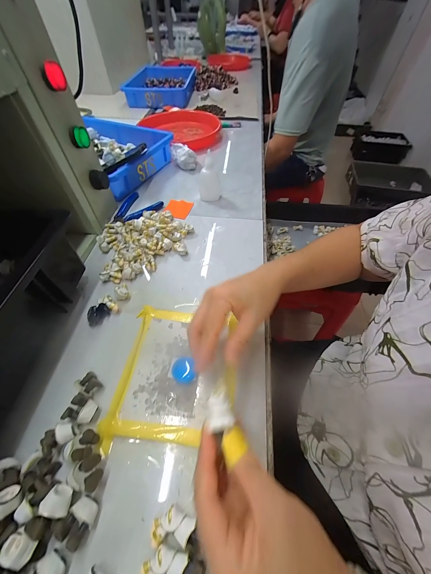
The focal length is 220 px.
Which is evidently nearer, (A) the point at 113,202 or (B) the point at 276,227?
(A) the point at 113,202

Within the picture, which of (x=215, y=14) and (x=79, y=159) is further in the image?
(x=215, y=14)

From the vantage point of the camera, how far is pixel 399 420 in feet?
0.562

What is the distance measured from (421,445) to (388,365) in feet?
0.190

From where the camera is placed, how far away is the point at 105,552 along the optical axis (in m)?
0.176

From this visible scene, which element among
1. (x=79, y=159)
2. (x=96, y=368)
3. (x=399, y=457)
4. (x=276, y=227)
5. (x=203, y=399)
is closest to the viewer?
(x=399, y=457)

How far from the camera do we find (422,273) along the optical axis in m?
0.206

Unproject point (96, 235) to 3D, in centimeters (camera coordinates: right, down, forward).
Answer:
(-21.9, -9.5, 40.0)

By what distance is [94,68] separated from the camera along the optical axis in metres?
0.917

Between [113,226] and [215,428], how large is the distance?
38.6 cm

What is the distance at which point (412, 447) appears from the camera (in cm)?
15.9

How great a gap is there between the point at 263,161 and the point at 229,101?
51.9 centimetres

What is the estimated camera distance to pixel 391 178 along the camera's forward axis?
2.110m

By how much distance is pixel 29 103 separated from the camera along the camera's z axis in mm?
262

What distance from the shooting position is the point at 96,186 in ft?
1.258

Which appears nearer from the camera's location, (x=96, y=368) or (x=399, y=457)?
(x=399, y=457)

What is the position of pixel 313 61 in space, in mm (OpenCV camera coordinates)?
(270, -620, 597)

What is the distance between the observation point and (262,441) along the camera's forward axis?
219 millimetres

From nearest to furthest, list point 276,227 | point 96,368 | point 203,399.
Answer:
point 203,399, point 96,368, point 276,227

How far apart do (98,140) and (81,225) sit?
0.410m

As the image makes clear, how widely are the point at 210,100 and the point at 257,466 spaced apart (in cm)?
120.3

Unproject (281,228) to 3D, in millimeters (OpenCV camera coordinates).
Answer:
(236, -208, 777)

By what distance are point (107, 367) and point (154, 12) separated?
6.925 ft
